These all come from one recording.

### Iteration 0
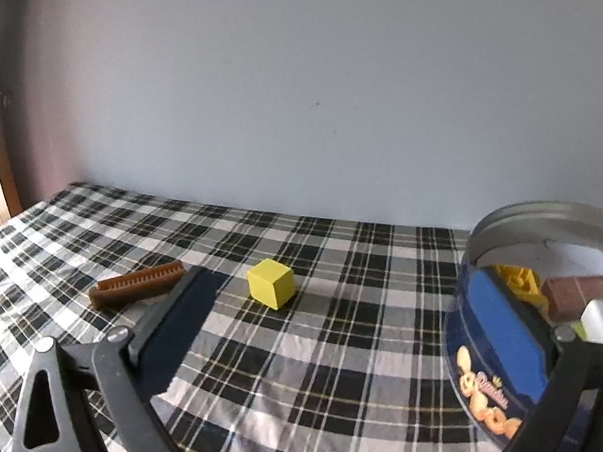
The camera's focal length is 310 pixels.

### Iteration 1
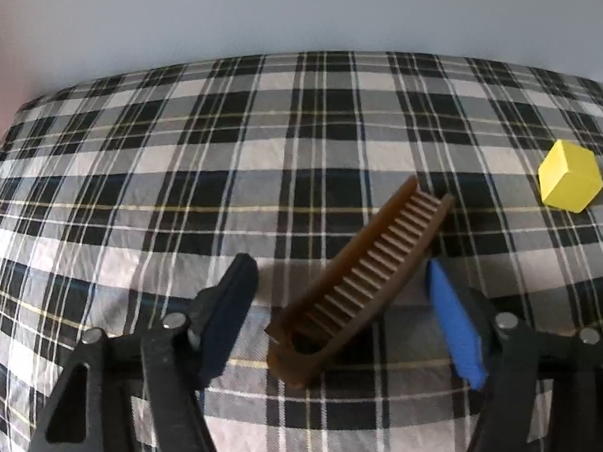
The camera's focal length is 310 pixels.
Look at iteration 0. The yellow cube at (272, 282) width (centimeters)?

4.0

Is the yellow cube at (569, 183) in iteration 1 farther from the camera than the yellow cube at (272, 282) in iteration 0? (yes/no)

no

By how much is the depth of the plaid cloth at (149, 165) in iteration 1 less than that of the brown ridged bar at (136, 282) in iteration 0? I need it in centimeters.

6.0

